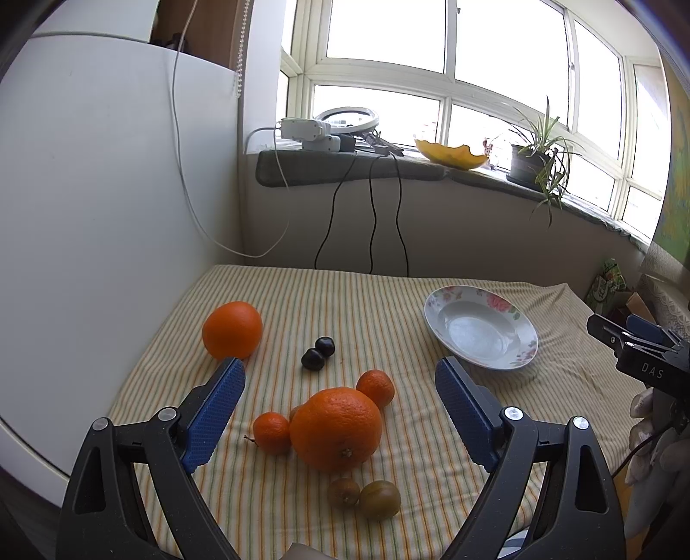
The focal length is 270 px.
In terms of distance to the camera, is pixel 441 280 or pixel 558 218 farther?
pixel 558 218

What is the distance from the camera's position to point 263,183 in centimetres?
54.8

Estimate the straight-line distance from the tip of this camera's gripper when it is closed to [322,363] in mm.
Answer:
169

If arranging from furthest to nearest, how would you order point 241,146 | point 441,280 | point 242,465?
point 241,146
point 441,280
point 242,465

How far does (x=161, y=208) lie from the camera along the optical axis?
298mm

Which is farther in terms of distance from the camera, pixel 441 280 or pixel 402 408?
pixel 441 280

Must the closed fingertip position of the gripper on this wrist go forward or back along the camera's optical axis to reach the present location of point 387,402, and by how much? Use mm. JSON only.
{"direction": "forward", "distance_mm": 102}

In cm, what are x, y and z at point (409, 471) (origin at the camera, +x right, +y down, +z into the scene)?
(6.1, 16.5, 18.6)

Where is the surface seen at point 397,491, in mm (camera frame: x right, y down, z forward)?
(44, 158, 154)

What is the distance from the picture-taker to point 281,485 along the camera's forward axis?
0.170 m

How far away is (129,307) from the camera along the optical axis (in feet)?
0.821

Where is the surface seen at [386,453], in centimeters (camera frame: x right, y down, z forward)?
(4.3, 15.3, 20.2)

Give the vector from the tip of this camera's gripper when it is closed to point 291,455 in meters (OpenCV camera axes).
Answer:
(-0.043, 0.116, 0.067)

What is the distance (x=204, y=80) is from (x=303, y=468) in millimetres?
558

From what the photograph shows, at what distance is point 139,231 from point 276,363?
242 millimetres

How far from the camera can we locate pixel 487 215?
0.570 metres

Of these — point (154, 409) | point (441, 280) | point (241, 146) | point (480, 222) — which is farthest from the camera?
point (480, 222)

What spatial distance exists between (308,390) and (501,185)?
624 millimetres

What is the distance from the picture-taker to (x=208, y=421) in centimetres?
7.3

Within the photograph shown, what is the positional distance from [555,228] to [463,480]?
736 mm

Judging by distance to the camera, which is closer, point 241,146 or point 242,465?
point 242,465

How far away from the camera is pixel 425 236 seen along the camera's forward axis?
60.7 centimetres

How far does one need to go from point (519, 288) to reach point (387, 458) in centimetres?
44.6

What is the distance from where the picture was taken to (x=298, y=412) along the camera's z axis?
0.610 ft

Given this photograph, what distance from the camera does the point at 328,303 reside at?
39.6 centimetres

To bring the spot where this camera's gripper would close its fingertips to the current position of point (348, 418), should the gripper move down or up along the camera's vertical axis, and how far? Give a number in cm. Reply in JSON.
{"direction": "down", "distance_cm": 6.1}

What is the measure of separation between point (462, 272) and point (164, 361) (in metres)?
0.685
